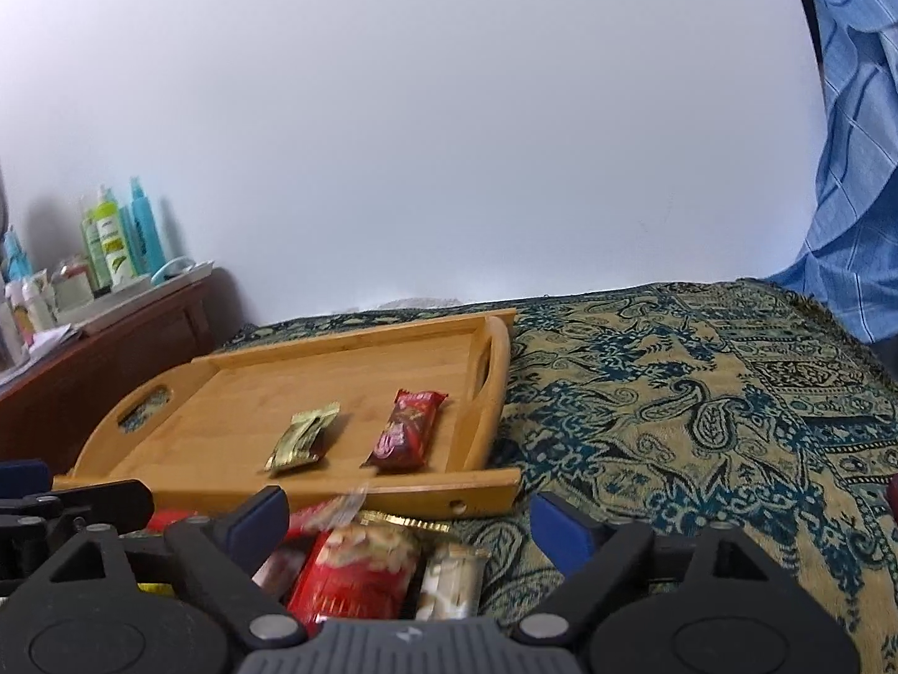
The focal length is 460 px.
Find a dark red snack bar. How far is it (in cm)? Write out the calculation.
Pixel: (406, 429)
Edges: (388, 421), (429, 441)
Size in pixels = sqrt((429 - 388)**2 + (441 - 421)**2) = 46 px
Actual size ~ 2.8 cm
Depth = focal length * actual size / size in pixels = 460 * 2.8 / 46 = 28.0 cm
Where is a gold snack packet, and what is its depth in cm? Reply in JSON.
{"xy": [303, 438], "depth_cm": 29.5}
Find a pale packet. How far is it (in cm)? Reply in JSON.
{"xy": [448, 577], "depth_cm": 18.1}
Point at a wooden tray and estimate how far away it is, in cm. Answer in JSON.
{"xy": [218, 421], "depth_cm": 38.4}
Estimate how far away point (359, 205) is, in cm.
64.7
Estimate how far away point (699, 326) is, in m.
0.379
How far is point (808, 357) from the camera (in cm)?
29.3
